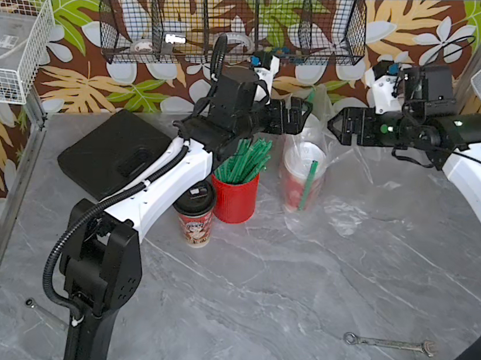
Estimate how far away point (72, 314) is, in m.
0.581
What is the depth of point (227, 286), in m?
0.917
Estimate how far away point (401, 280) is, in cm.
92.3
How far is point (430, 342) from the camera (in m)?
0.846
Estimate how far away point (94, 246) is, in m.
0.567
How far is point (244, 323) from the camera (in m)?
0.867
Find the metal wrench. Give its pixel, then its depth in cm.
(351, 338), 84.9 cm
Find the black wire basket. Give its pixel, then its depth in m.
(178, 15), 1.011 m
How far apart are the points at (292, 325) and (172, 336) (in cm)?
24.2
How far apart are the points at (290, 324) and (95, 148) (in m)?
0.634
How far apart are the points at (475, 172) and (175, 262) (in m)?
0.629
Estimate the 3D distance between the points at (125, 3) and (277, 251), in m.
0.654
